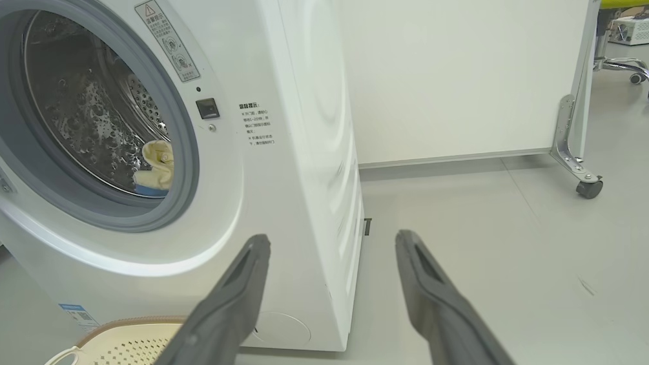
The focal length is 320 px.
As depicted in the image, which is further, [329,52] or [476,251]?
[476,251]

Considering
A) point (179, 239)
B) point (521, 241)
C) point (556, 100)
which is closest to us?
point (179, 239)

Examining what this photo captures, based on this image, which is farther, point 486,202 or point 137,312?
point 486,202

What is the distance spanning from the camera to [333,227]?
48.9cm

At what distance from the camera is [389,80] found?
0.828 m

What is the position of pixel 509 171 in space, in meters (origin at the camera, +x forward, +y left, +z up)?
(0.935, -0.562, 0.034)

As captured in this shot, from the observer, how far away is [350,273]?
612 mm

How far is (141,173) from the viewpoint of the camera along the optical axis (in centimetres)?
53.5

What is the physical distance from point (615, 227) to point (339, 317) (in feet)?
2.188

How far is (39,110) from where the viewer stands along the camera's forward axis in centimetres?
49.9

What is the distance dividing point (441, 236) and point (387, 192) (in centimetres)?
25.8

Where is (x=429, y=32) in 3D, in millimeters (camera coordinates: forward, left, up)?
(758, -251, 358)

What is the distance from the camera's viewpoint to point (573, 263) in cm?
61.3

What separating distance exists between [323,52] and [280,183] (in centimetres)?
22.0

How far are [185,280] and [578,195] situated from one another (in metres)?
0.933

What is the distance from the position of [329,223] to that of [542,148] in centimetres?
75.0

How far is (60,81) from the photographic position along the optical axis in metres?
0.594

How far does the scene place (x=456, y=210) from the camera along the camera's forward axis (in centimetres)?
83.6

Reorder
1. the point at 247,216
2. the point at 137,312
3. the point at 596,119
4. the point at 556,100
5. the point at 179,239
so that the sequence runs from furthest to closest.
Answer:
the point at 596,119, the point at 556,100, the point at 137,312, the point at 179,239, the point at 247,216

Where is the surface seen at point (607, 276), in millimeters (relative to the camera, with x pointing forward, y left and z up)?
(567, -549, -180)

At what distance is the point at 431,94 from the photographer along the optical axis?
0.834 meters

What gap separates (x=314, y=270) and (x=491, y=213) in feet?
1.900

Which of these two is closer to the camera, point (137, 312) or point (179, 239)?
point (179, 239)
